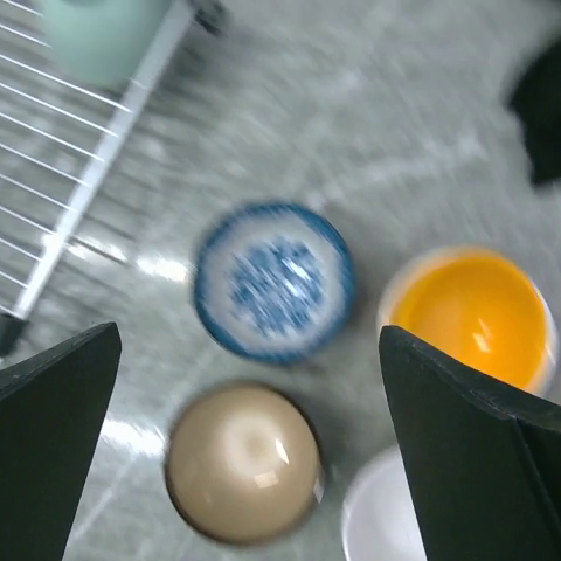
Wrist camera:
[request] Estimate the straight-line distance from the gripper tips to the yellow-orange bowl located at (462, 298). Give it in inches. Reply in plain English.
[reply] 9.0 in, roughly.
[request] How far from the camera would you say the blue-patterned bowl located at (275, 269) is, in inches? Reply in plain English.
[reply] Its depth is about 14.9 in.
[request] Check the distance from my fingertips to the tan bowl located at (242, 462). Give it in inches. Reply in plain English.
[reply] About 10.0 in from the tan bowl located at (242, 462).
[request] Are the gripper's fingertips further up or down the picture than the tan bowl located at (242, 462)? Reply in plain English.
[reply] In the picture, the gripper's fingertips appear further up.
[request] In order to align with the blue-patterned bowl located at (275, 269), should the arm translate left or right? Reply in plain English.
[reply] Confirmed: right.
